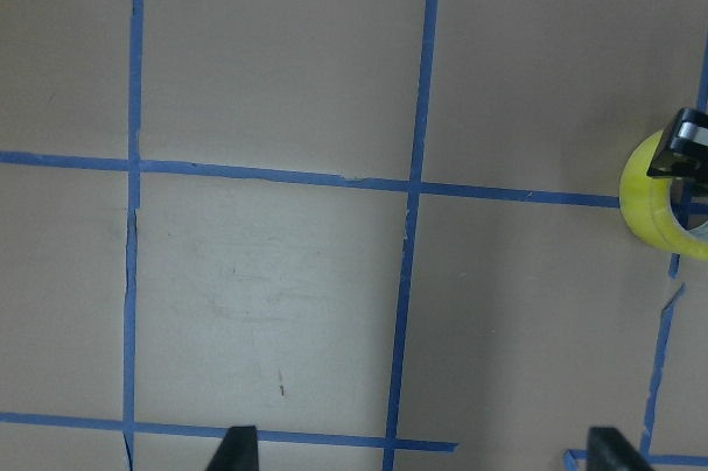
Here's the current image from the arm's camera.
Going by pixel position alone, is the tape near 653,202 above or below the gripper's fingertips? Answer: Above.
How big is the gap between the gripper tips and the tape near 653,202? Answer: 34.8 cm.
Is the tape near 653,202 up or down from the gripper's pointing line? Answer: Up.
